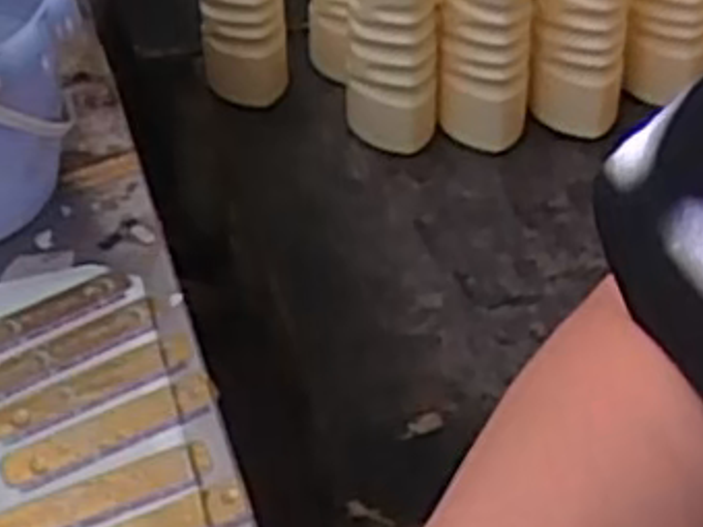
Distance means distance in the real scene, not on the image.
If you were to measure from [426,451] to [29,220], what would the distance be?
34.5 cm

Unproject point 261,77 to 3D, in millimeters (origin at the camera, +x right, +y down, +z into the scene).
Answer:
(-84, -175, 1164)

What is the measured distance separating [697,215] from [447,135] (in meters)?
0.75

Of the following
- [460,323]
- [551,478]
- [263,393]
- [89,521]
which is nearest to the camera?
[551,478]

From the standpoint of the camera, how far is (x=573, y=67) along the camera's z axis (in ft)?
3.49

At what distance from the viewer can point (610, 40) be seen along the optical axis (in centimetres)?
103.0

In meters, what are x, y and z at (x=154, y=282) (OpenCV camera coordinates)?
(-0.092, 0.009, 0.580)

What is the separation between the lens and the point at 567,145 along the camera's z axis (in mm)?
1096

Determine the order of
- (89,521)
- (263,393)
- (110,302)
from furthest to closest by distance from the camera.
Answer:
1. (263,393)
2. (110,302)
3. (89,521)

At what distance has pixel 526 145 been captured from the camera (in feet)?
3.60

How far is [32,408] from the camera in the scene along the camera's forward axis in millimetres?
525

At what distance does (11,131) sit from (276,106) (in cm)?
64.9

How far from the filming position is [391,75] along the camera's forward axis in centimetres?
105.7

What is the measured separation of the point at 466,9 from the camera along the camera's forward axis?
1031 millimetres

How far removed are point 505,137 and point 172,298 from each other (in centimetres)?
57.9

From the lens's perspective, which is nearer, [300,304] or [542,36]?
[300,304]

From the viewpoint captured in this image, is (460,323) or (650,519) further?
(460,323)

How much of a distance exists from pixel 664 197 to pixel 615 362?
2.02 inches

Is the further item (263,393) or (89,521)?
(263,393)

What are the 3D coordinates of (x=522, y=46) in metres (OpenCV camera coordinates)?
(0.141, -0.180, 1.040)

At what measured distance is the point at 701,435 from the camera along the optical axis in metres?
0.36

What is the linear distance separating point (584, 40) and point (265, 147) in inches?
12.99

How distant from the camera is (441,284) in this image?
95.7 cm
